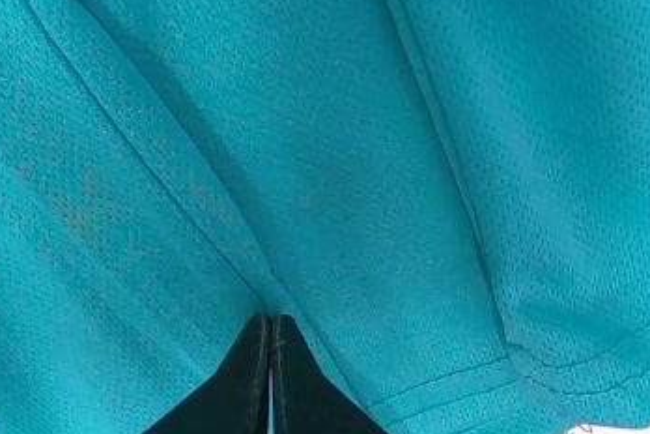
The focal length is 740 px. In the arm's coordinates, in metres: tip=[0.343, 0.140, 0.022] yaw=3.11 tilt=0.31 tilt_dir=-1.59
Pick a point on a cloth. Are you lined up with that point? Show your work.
Cloth: pixel (473, 75)
Spot straight below the gripper: (270, 318)
Gap right in the picture ≈ 0.034 m
Gap up in the picture ≈ 0.051 m
Picture right, in the arm's axes = (cos(yaw), sin(yaw)) = (cos(3.11), sin(3.11)) = (-1.000, 0.032)
Picture up, in the arm's axes = (-sin(yaw), cos(yaw)) = (-0.032, -1.000)
Move = gap right * picture right + gap up * picture up = 0.034 * (-1.000, 0.032) + 0.051 * (-0.032, -1.000) = (-0.036, -0.050) m
Goal = tip + move = (0.343, 0.140) + (-0.036, -0.050) = (0.307, 0.090) m
Distance to move = sqrt((-0.036)^2 + (-0.050)^2) = 0.062 m
Lined up (within 0.02 m)? 0.062 >= 0.02, so no
